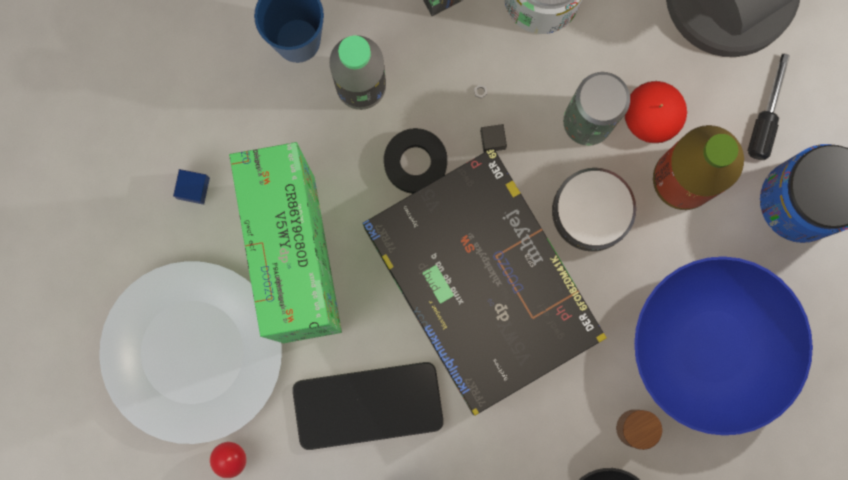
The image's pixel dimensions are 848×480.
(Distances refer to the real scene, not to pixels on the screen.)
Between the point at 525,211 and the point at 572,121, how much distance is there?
103 millimetres

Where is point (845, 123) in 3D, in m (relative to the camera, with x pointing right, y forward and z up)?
(0.446, 1.582, 0.123)

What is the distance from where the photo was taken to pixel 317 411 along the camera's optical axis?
60.76 inches

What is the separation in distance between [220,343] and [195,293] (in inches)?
2.29

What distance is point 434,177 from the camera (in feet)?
5.105

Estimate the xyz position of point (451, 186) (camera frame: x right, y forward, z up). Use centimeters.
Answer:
(2.8, 150.6, 5.4)

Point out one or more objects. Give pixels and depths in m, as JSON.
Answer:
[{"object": "block", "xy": [191, 186], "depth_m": 1.544}]

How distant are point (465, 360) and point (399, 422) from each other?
10.9 cm

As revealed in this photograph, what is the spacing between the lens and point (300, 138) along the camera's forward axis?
157.9cm

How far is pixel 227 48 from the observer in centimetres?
158.7

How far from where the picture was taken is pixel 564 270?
1.498m

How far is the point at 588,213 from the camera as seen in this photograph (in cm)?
153.7

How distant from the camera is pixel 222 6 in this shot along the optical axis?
1592mm

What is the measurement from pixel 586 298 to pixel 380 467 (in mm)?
277

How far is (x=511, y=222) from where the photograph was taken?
1503mm
